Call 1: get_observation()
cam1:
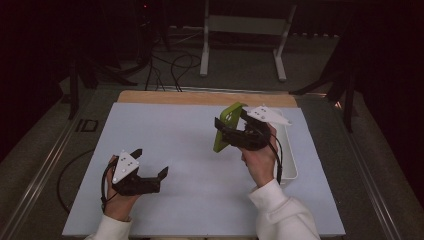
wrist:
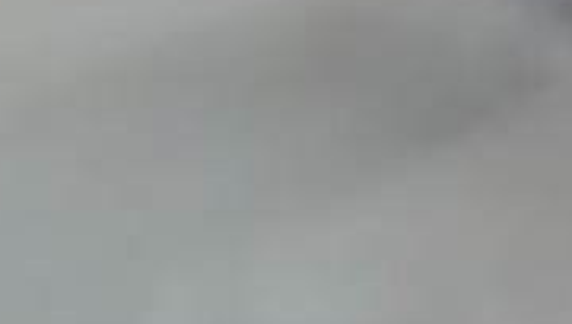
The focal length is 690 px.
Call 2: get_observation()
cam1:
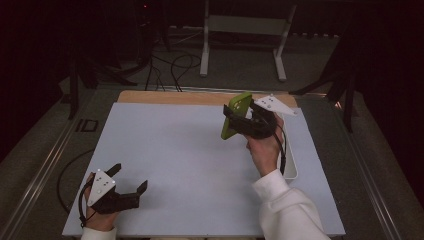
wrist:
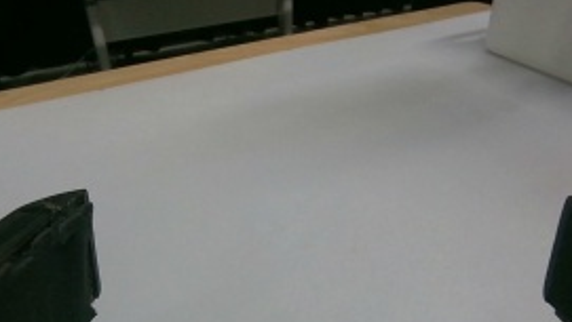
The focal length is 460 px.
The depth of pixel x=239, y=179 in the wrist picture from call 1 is 11.0 in.
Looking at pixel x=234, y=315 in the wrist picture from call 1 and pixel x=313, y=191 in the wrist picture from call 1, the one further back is pixel x=313, y=191 in the wrist picture from call 1.
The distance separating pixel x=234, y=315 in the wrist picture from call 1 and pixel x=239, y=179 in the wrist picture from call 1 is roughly 2.5 in.
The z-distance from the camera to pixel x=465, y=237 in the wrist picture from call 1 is 10.6 in.
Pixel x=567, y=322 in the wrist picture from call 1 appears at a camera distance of 9.7 in.
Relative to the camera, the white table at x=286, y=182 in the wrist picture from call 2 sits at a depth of 11.7 in.
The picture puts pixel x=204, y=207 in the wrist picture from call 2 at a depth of 10.9 in.
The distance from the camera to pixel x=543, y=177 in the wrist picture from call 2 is 11.9 in.
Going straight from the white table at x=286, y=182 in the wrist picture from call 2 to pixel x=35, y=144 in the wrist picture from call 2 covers 7.6 in.
